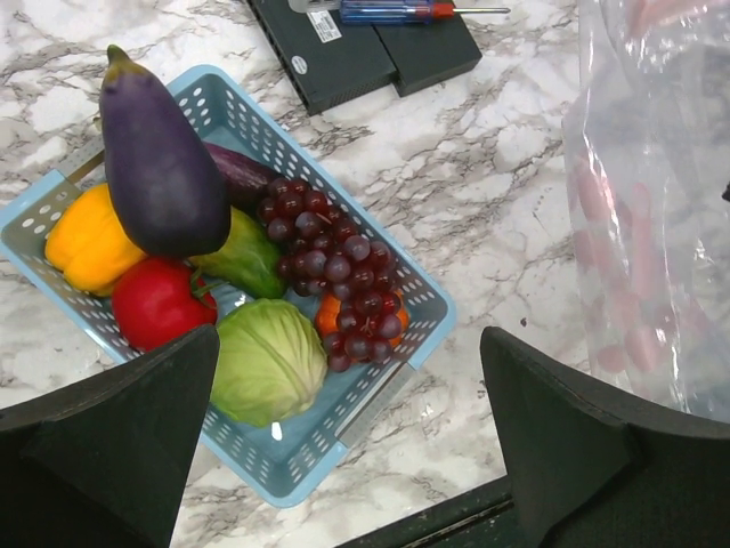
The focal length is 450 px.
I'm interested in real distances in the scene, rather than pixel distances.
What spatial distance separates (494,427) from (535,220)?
0.229m

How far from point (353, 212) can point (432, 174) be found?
0.483 ft

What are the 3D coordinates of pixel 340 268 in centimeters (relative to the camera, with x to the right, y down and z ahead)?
(-2.1, -0.8, 32.9)

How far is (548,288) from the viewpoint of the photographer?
49.0 cm

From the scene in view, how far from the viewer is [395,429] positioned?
0.431 m

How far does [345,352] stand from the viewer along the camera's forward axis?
0.365m

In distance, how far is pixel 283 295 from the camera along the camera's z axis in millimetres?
388

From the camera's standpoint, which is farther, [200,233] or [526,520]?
[200,233]

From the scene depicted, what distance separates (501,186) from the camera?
496mm

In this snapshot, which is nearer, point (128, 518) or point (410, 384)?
point (128, 518)

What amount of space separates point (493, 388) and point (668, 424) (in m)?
0.069

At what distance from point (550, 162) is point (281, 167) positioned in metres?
0.312

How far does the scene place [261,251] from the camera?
0.372 meters

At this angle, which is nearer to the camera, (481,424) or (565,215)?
(481,424)

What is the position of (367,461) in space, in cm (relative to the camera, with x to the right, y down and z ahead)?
(-0.1, 17.2, 42.1)

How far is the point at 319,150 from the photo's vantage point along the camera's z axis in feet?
1.496

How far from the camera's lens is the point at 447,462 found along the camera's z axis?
1.438 ft

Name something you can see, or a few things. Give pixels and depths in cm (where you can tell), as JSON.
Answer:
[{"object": "screwdriver", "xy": [394, 11]}, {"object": "green cabbage", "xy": [268, 360], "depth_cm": 32.8}, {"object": "dark eggplant", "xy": [160, 160], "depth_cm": 29.1}]
